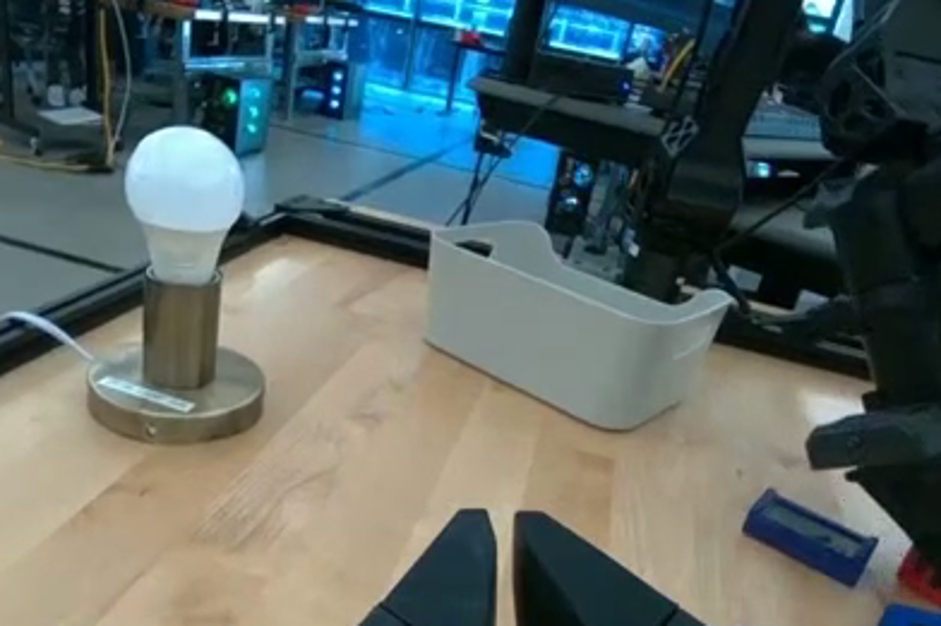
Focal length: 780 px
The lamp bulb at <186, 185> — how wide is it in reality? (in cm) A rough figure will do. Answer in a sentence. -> In reality, the lamp bulb at <186, 185> is 5 centimetres wide.
